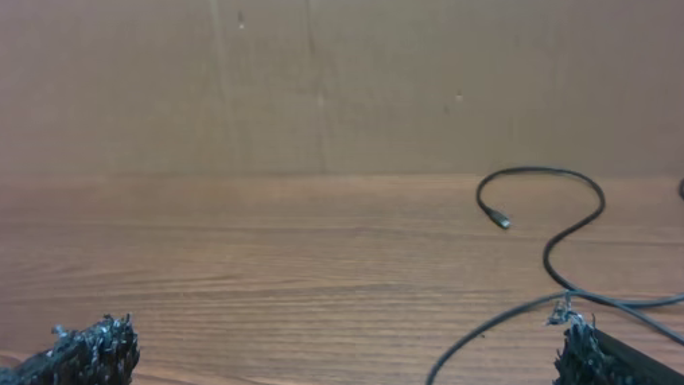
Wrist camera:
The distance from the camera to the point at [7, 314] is 424 mm.
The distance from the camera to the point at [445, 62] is 559 mm.
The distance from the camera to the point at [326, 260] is 455 mm.
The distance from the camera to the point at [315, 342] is 353 mm.
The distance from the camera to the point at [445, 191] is 571 mm.
